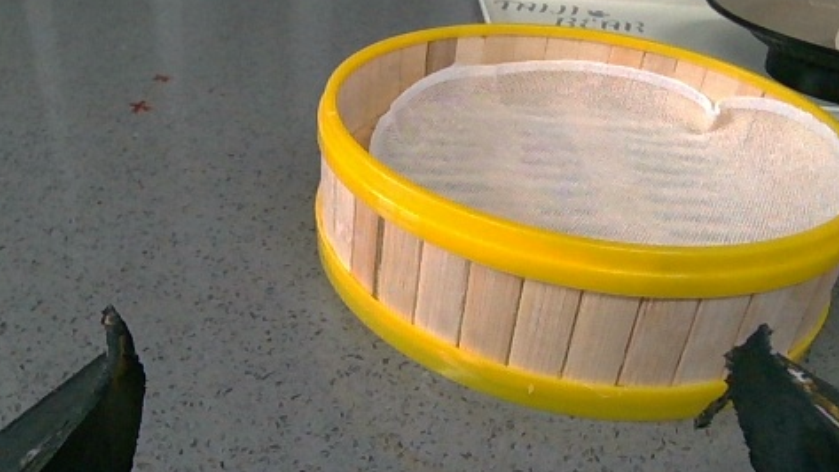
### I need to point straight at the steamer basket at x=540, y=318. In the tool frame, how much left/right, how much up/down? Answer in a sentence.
Go 44 millimeters right and 67 millimeters down.

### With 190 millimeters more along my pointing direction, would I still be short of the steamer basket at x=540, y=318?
No

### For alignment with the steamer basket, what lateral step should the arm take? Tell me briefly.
44 millimeters right, roughly.

